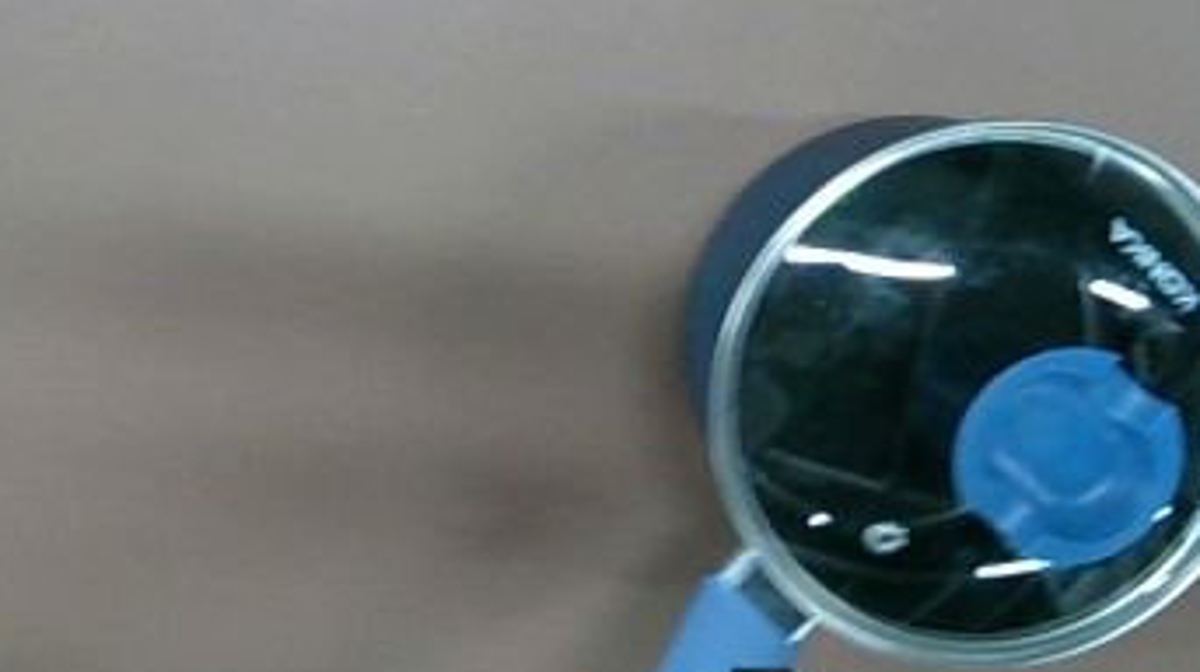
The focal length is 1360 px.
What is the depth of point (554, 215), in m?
0.484
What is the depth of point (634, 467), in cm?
49.7
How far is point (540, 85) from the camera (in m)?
0.477
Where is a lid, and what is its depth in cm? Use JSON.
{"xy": [939, 288], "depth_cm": 40.6}
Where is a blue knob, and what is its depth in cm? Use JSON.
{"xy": [1072, 453], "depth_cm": 36.7}
